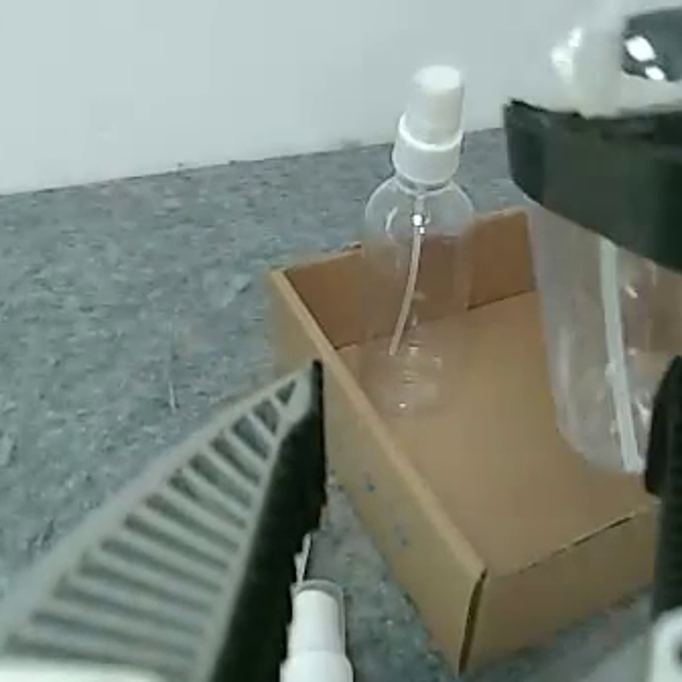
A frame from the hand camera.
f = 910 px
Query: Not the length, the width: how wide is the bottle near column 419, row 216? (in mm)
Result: 39 millimetres
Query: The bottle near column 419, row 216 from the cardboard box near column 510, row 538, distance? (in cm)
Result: 11.7 centimetres
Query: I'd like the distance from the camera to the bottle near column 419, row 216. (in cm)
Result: 31.7 centimetres
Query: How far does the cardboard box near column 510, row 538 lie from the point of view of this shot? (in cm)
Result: 31.9 centimetres
